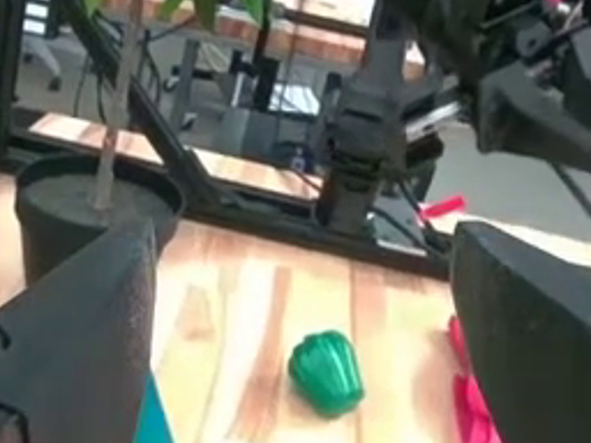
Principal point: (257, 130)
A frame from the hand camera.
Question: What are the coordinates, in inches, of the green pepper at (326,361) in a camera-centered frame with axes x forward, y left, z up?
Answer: [19.8, -2.0, -6.3]

